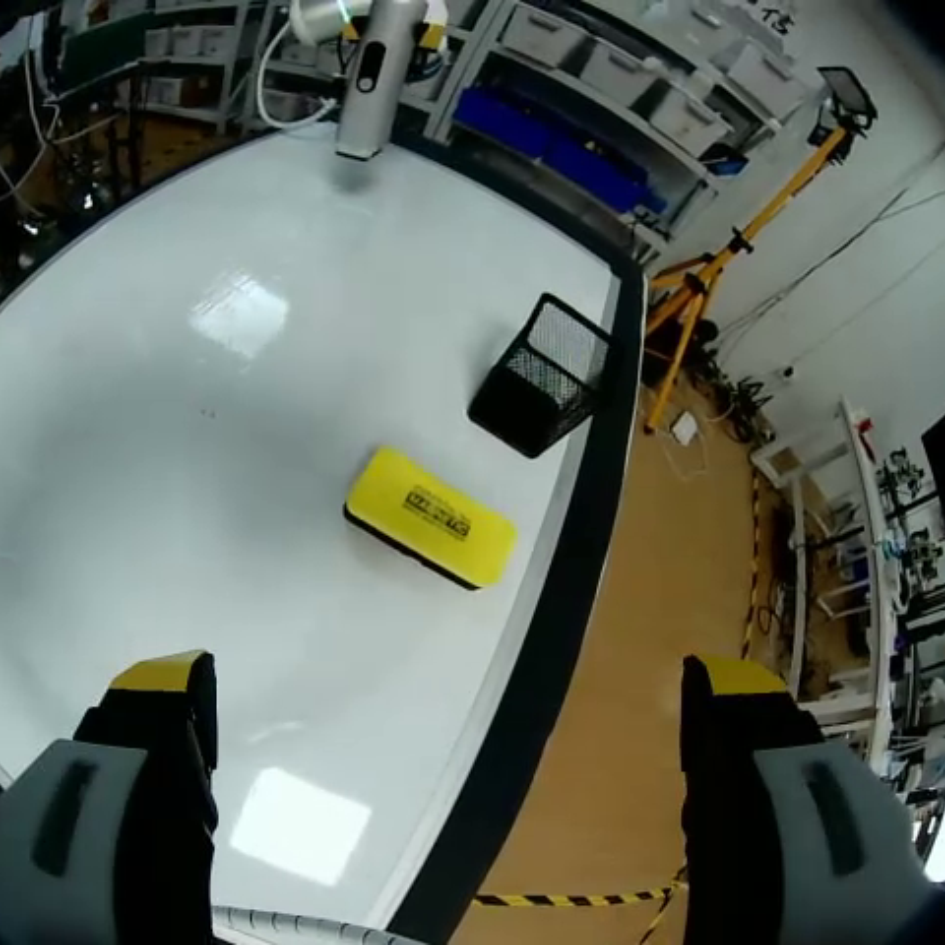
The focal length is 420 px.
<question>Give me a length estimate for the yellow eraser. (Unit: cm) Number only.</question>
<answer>11.2</answer>
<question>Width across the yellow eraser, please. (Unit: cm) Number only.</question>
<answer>5.2</answer>
